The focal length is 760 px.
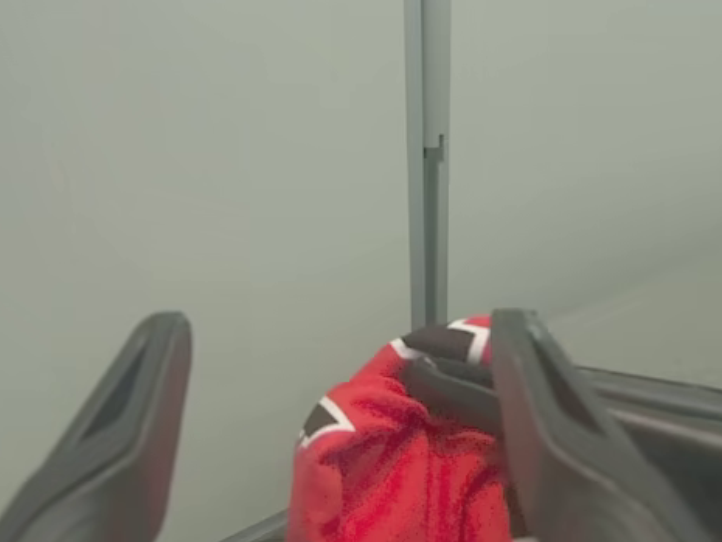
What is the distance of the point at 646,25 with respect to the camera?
3.908 ft

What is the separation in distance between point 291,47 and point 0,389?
445 mm

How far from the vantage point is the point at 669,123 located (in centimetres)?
131.6

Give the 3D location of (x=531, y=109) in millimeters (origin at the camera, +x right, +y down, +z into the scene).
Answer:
(242, -229, 1075)

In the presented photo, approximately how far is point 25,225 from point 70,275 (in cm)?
6.4

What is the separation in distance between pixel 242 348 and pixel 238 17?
35.6 cm

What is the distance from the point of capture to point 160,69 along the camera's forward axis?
714 millimetres

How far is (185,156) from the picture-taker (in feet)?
2.473

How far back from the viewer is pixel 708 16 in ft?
4.272

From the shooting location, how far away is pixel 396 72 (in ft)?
2.964

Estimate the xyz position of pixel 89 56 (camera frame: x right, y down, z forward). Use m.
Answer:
(-0.240, -0.191, 0.669)

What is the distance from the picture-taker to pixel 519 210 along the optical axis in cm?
111.9

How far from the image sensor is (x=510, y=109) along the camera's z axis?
1045 millimetres

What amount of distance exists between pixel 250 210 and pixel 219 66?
155 millimetres

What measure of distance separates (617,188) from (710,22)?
13.49 inches

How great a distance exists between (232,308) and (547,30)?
589 mm

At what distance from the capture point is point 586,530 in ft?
0.250

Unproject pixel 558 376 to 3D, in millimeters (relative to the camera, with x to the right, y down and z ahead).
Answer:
(25, 13, 95)
